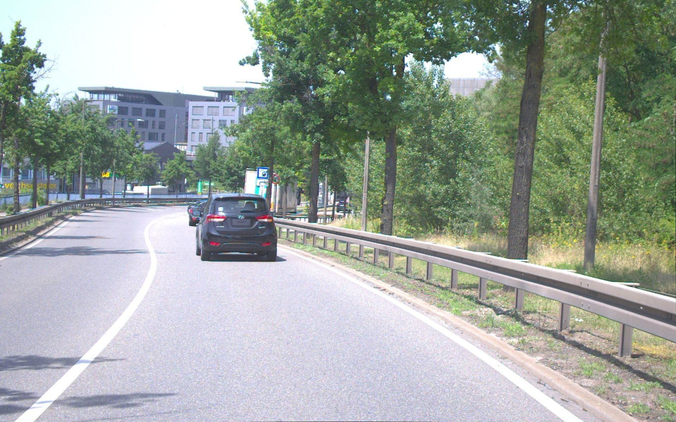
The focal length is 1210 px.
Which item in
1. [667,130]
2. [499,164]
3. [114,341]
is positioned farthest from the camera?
[499,164]

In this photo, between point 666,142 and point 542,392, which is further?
point 666,142

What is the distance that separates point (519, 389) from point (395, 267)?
49.4 feet

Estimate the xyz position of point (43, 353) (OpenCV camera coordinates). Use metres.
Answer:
(-2.78, 1.39, 11.46)

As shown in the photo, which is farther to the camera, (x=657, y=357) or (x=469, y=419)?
(x=657, y=357)

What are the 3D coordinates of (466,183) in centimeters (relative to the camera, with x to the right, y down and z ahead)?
(496, -87, 4588)

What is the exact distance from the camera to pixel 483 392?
9400 mm

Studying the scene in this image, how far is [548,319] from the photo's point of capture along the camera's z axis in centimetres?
1422

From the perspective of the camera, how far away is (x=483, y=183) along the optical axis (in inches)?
1693

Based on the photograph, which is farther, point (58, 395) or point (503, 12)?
point (503, 12)

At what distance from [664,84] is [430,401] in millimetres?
37196

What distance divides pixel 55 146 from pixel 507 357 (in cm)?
5509

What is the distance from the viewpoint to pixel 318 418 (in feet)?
27.0

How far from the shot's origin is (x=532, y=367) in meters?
10.5

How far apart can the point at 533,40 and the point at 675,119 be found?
2227 cm

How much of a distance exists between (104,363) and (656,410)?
502 centimetres

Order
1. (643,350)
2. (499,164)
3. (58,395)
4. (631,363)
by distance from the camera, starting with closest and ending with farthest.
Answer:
(58,395) < (631,363) < (643,350) < (499,164)

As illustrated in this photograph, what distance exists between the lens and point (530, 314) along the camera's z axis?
14.5m

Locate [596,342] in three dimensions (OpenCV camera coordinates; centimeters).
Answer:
(262, 136, 1214)

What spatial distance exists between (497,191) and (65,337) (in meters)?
31.4

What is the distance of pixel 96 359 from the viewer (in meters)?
11.1

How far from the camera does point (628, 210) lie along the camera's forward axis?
112 ft

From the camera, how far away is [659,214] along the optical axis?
37.7 metres
